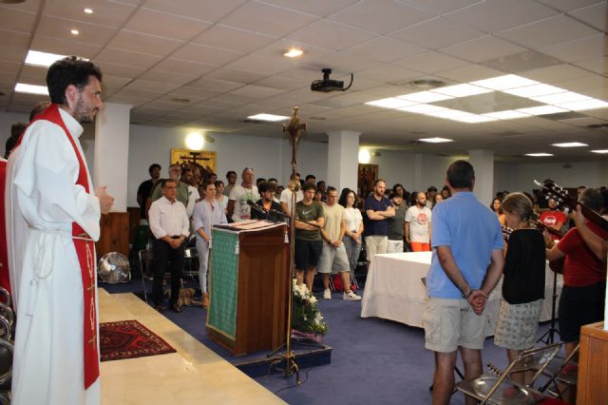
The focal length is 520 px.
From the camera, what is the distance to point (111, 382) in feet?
10.6

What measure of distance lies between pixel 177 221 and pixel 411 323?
2807mm

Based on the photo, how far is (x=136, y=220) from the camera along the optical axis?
10164 millimetres

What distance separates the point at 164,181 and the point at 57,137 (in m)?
4.32

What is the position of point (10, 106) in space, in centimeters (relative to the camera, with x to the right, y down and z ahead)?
(-553, -182, 980)

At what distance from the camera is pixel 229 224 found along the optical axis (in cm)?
455

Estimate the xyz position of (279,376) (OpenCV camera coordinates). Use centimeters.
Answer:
(-19, 134, 401)

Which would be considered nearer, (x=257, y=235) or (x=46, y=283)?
(x=46, y=283)

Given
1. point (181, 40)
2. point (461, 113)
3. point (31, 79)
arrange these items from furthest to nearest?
point (461, 113)
point (31, 79)
point (181, 40)

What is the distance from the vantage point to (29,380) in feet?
5.84

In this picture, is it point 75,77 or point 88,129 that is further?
point 88,129

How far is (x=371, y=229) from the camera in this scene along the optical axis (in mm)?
7730

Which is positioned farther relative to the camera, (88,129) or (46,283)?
(88,129)

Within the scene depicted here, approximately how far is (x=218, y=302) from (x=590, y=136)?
9819 mm

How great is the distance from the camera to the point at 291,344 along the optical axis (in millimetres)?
4395

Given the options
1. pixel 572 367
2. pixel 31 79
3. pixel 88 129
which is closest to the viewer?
pixel 572 367

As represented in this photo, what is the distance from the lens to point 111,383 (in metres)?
3.23

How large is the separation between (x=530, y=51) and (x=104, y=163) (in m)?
6.83

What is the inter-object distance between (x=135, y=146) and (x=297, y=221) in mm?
7416

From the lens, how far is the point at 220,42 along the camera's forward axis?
17.2ft

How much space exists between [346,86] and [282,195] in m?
1.75

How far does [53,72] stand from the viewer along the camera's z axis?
1.94 m

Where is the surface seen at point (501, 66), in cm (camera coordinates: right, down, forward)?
(216, -149, 568)
